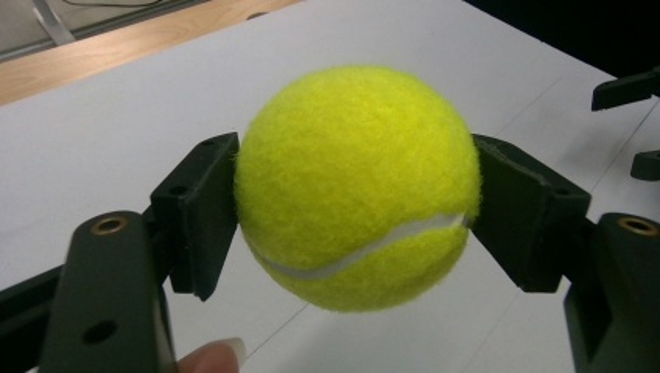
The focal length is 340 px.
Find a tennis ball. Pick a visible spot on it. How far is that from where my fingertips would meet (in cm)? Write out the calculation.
Where the fingertips would meet: at (344, 171), depth ≈ 10.8 cm
Tennis ball: at (358, 184), depth ≈ 7.5 cm
Ahead = object depth - fingertip depth = 7.5 - 10.8 = -3.3 cm
Right of the fingertips ≈ 0.2 cm
Down from the fingertips ≈ 0.4 cm
Straight-line distance = √(ahead² + right² + down²) = √((-3.3)² + 0.2² + 0.4²) = 3.3 cm
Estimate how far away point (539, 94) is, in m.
0.378
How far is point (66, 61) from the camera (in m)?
0.365
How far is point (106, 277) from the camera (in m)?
0.059
